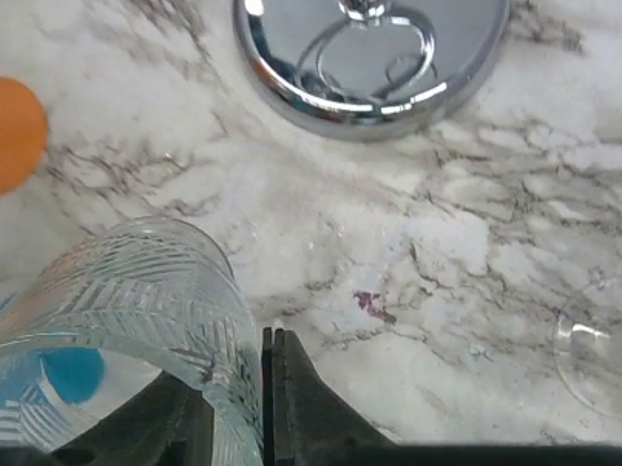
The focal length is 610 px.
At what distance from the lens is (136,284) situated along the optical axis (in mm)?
129

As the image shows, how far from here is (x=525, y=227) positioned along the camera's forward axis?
0.31 meters

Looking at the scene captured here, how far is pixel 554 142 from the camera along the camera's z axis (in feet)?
1.04

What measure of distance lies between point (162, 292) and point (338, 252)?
19.8 centimetres

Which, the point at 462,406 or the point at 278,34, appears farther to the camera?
the point at 278,34

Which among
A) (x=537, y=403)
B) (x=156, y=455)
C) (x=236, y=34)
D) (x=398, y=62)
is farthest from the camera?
(x=236, y=34)

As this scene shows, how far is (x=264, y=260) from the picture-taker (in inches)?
12.78

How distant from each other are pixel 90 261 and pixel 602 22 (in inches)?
11.78

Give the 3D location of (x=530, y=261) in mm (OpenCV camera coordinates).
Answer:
(110, 15, 310)

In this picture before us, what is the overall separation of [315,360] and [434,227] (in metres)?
0.09

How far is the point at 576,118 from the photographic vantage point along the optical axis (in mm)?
320

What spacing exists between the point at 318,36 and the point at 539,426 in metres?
0.23

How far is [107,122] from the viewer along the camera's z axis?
13.72 inches

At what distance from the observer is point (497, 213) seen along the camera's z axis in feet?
1.03

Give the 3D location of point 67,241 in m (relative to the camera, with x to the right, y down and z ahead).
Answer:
(-0.140, 0.005, 0.340)

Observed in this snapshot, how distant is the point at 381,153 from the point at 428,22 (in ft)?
0.23

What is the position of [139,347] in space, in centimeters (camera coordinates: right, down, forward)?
(-3.1, 2.1, 10.7)

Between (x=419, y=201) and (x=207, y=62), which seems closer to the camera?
(x=419, y=201)

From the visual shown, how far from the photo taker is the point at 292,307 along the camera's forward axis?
319mm

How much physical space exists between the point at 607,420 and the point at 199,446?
26.1 centimetres

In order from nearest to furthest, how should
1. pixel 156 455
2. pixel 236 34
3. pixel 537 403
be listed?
pixel 156 455 < pixel 537 403 < pixel 236 34

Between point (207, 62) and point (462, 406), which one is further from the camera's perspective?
point (207, 62)

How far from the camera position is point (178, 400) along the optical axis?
0.10 m
